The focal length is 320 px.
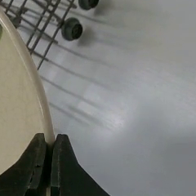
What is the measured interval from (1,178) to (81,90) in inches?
15.49

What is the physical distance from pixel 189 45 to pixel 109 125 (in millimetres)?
147

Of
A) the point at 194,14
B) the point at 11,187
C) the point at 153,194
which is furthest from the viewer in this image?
the point at 194,14

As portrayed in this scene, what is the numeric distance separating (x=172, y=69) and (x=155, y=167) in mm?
126

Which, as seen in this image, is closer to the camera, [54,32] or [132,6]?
[132,6]

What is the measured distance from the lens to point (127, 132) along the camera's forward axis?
42.9 centimetres

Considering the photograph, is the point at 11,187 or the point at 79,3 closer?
the point at 11,187

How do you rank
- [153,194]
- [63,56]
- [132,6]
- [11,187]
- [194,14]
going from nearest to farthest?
1. [11,187]
2. [153,194]
3. [194,14]
4. [132,6]
5. [63,56]

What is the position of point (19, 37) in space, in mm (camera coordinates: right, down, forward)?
(-35, -27, 141)

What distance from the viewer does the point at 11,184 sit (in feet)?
0.276

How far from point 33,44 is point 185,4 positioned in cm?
24.7

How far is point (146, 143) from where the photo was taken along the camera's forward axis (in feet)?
1.360

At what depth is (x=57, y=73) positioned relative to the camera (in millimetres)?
506

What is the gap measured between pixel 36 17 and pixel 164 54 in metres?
0.244

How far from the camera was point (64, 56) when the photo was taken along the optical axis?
1.668ft

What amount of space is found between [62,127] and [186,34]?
0.215 meters

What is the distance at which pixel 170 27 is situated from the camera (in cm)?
43.9

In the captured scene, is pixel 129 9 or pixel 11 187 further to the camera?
pixel 129 9

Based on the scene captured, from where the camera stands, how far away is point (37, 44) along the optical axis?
21.28 inches

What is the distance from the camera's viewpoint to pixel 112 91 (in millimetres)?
455

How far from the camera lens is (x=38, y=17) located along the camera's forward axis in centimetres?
55.2

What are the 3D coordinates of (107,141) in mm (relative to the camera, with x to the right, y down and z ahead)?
(12, 59, 438)

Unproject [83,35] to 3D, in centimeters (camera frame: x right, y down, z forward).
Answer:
(-2.5, -9.7, 50.2)
